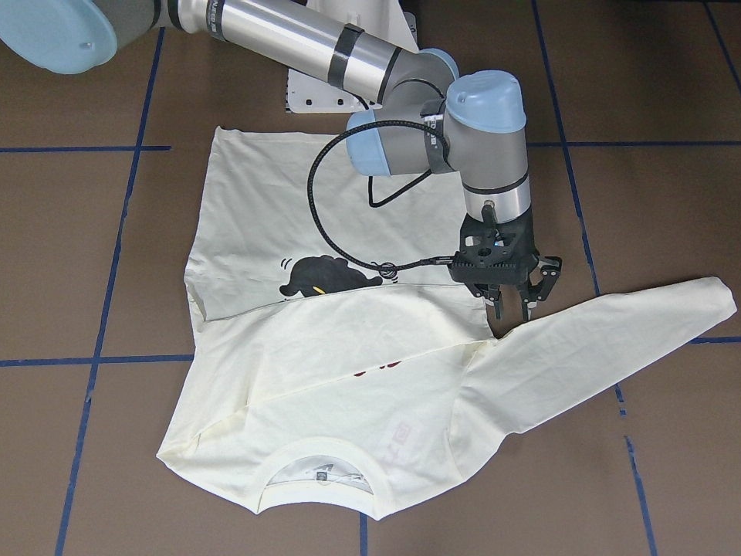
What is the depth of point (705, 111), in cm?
107.3
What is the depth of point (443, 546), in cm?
72.6
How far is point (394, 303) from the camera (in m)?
0.862
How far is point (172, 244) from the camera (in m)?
0.892
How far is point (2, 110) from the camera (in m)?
1.001
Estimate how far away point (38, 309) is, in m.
0.842
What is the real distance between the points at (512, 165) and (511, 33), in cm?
71.7
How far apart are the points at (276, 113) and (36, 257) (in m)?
0.482
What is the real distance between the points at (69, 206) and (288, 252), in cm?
39.3
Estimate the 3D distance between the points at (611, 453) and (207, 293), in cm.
66.9
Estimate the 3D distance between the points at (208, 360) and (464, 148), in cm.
50.6
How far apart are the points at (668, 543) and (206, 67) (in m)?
1.143
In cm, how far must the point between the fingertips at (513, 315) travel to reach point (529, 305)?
3.9
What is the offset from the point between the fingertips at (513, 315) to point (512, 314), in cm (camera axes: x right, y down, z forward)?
2.8, 0.7, 13.0
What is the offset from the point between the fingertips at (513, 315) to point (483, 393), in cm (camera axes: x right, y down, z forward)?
-3.2, 12.2, 6.2
